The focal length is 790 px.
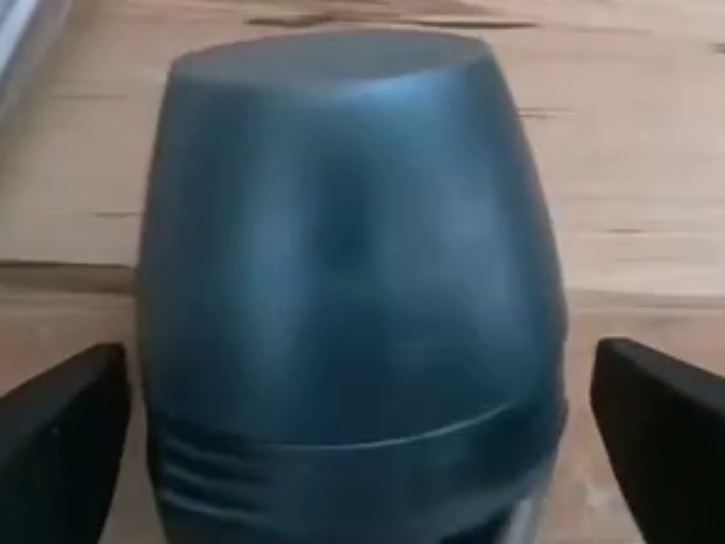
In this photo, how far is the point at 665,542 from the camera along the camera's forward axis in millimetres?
95

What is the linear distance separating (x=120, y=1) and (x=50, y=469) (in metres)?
0.054

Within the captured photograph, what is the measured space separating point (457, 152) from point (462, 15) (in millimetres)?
29

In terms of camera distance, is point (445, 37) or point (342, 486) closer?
point (342, 486)

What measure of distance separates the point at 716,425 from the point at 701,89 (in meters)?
0.052

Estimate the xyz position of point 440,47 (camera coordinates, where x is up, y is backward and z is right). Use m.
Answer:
(0.026, -0.093, 0.009)

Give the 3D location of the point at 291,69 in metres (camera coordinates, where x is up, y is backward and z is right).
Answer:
(0.021, -0.082, -0.007)

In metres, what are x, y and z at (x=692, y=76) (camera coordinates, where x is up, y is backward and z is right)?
(0.027, -0.113, 0.046)

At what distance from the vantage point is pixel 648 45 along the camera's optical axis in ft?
0.361

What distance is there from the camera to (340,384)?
0.253ft

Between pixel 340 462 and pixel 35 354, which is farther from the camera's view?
pixel 35 354

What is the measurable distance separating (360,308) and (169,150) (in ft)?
0.092

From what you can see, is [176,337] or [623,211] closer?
[176,337]

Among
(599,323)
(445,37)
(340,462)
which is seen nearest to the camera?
(340,462)

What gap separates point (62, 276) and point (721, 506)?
0.080 meters

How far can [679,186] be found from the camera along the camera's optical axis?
0.385ft

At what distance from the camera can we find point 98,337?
4.09 inches

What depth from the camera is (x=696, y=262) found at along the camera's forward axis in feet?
0.399

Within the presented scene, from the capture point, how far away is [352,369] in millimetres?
77

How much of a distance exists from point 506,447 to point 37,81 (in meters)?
0.069

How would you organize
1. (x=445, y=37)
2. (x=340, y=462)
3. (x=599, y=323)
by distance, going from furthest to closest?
(x=599, y=323), (x=445, y=37), (x=340, y=462)

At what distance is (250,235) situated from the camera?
78 millimetres

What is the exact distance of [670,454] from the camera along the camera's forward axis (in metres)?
0.092
